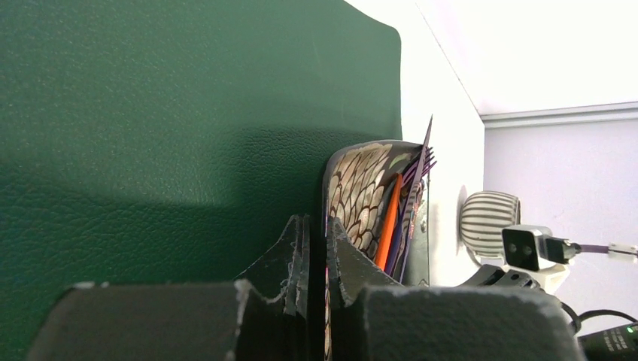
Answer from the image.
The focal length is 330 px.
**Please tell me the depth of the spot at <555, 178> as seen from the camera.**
I'd estimate 65.4 cm.

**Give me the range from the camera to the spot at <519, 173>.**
69.0 cm, roughly.

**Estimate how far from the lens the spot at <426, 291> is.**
Approximately 3.3 cm.

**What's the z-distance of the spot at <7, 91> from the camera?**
It's 8.9 cm away.

